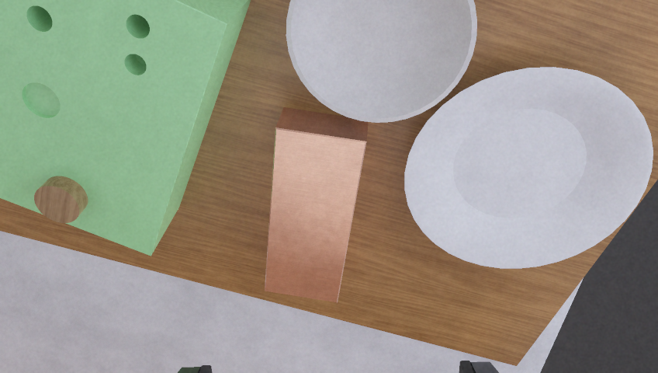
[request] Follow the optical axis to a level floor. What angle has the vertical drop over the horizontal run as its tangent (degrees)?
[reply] 56
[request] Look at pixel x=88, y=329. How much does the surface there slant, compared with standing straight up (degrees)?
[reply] 90
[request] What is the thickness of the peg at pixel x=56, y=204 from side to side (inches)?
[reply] 1.2
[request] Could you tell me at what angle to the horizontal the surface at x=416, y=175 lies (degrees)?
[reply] 30
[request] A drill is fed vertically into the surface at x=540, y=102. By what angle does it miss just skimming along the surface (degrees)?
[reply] 63
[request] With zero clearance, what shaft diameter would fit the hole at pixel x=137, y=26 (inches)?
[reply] 0.5
